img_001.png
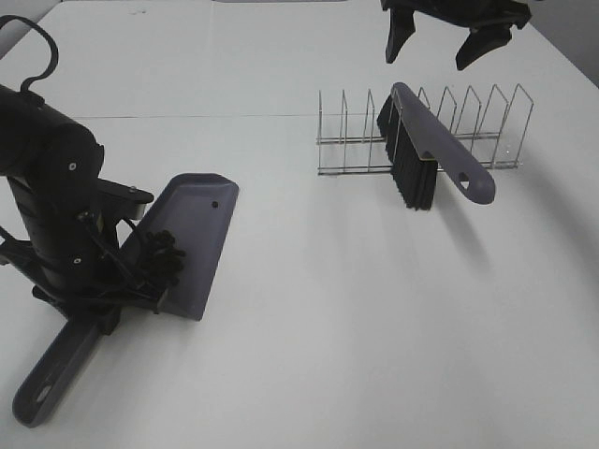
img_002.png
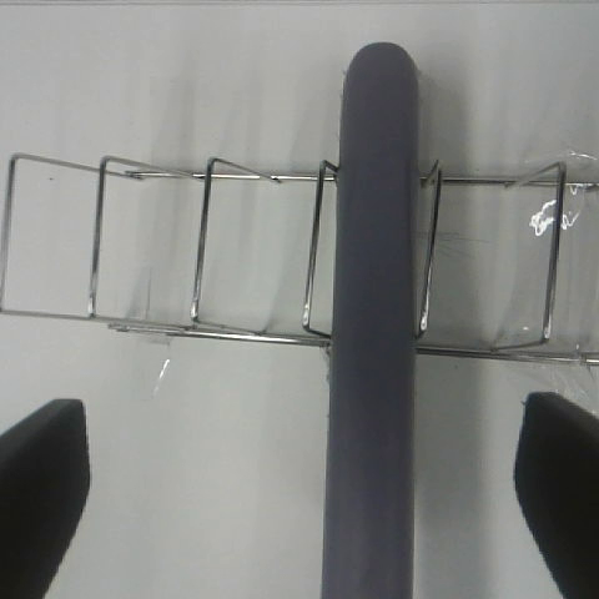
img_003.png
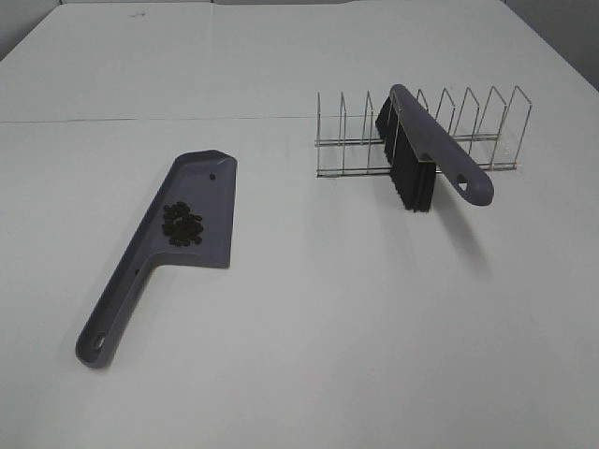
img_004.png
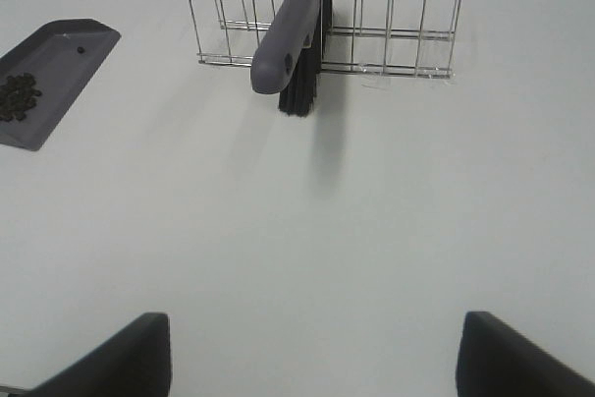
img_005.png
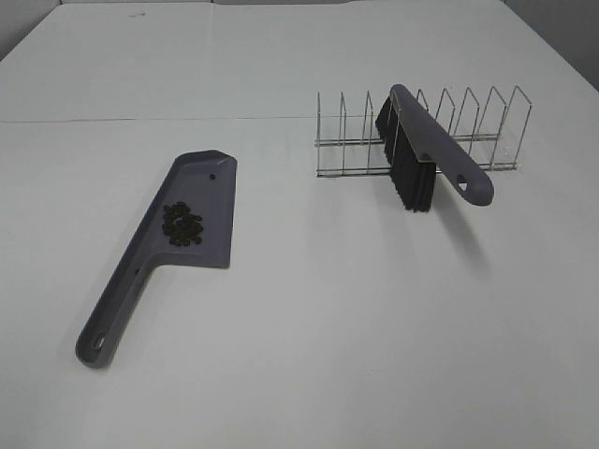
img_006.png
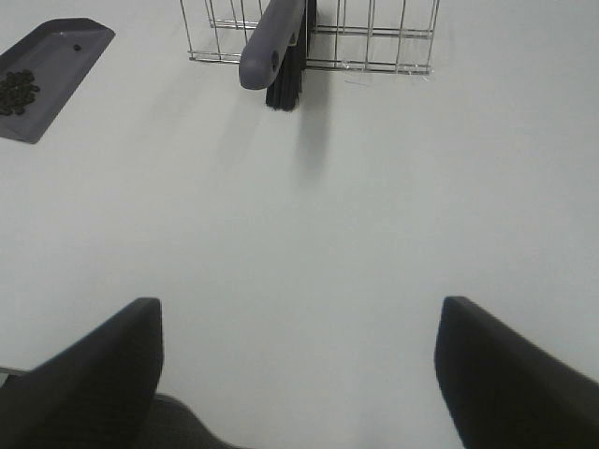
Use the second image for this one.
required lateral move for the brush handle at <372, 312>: right
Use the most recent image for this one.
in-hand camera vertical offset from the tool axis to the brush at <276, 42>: 6.2 centimetres up
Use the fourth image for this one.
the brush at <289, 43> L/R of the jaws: left
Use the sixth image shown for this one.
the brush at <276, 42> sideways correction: 1.3 centimetres to the left
